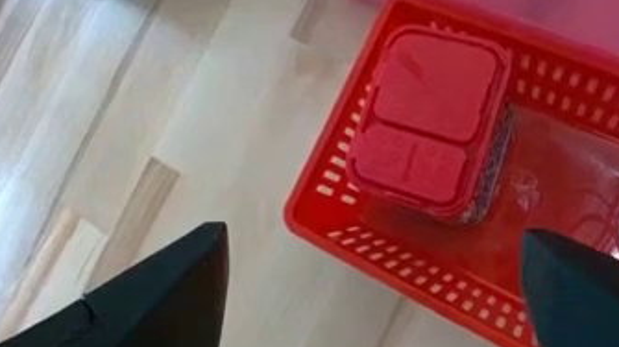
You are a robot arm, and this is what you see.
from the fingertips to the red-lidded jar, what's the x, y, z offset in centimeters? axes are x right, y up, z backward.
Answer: 3.1, 2.8, -10.2
